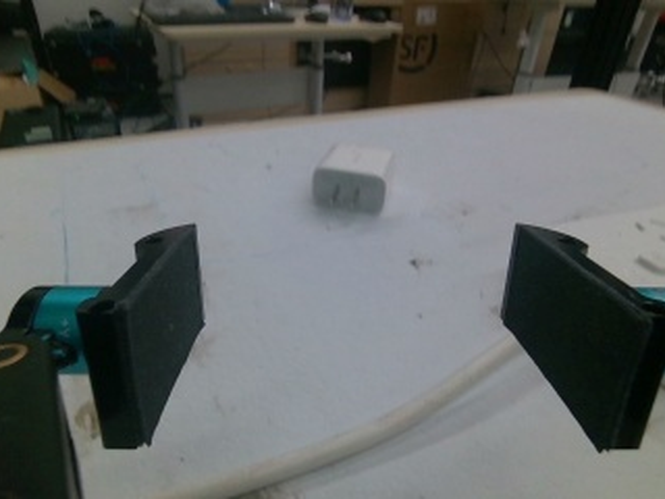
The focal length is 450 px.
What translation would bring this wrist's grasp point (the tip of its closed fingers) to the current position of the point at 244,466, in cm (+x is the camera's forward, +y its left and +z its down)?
(3.2, 3.4, 6.4)

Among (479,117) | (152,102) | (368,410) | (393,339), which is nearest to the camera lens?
(368,410)

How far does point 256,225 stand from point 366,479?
7.23 inches

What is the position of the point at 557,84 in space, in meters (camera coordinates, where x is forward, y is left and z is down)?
(2.172, -1.067, -0.784)

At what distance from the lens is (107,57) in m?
2.192

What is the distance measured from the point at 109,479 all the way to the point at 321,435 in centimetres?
7.0

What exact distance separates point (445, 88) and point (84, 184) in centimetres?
253.1

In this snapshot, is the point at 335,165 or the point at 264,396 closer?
the point at 264,396

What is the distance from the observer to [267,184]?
0.355 m

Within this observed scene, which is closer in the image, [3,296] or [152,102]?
[3,296]

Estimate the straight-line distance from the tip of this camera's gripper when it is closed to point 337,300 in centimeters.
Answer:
11.5

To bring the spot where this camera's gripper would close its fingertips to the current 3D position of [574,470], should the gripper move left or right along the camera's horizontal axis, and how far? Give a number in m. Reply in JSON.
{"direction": "right", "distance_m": 0.075}

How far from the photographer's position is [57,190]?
330 mm

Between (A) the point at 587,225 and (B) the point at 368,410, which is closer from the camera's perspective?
(B) the point at 368,410

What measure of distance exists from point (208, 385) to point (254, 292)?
0.211ft

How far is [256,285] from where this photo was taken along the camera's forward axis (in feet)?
0.772

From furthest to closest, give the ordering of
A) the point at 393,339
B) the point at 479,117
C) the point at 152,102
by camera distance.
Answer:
the point at 152,102 → the point at 479,117 → the point at 393,339

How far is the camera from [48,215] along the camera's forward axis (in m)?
0.294

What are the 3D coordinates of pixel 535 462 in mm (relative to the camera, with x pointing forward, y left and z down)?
(154, -68, 72)

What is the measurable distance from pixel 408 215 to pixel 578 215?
123 mm

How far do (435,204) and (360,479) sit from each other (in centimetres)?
22.5

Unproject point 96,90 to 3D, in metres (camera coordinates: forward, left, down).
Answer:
(2.248, 1.207, -0.813)

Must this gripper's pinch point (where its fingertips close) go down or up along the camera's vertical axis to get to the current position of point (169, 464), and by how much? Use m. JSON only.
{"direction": "down", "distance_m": 0.063}

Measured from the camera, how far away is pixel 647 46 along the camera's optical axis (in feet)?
7.453

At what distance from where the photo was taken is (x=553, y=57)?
210.9 centimetres

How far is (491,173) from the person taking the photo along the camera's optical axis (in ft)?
1.292

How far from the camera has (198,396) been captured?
0.561ft
